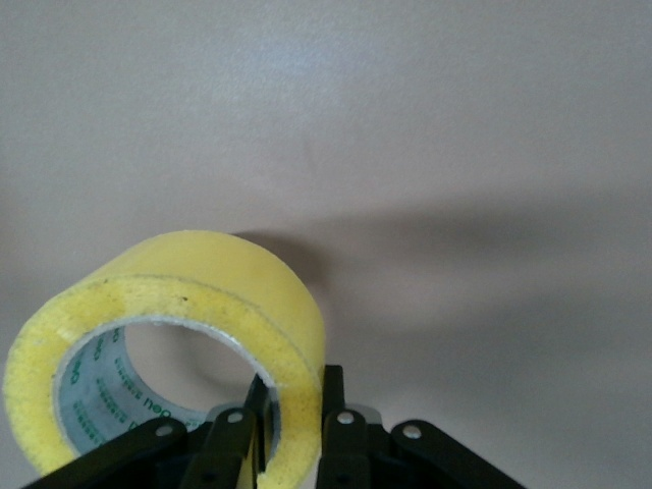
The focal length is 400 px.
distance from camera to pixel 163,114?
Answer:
20.2 centimeters
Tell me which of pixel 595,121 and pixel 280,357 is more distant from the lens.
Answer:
pixel 595,121
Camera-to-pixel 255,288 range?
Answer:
13.4 centimeters
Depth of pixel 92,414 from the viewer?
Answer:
14.8 centimeters
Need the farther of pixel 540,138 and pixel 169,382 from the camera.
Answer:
pixel 169,382
